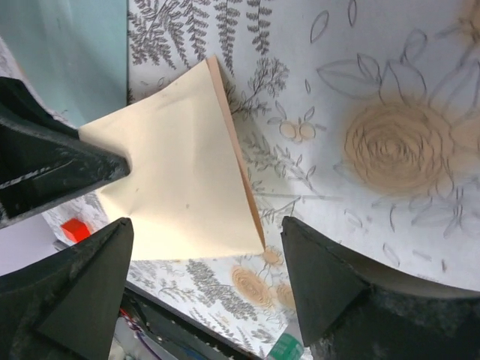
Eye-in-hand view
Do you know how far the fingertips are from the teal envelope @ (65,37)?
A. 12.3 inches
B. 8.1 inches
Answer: B.
